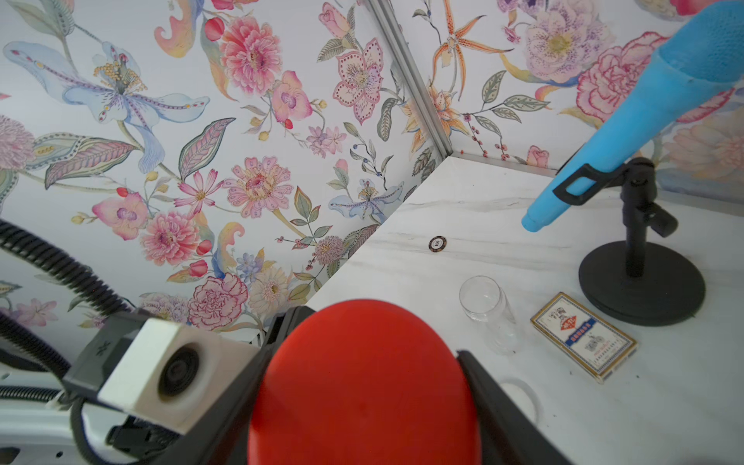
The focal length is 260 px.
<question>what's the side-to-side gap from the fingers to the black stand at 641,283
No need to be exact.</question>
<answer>Right 35 centimetres</answer>
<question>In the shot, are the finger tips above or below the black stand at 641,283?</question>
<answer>Below</answer>
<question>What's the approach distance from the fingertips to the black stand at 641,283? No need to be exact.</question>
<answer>Approx. 20 centimetres</answer>
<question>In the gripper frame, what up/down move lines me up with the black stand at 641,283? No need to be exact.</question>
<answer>Down 12 centimetres</answer>
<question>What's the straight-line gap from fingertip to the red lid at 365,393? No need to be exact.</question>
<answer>Approx. 2 centimetres</answer>
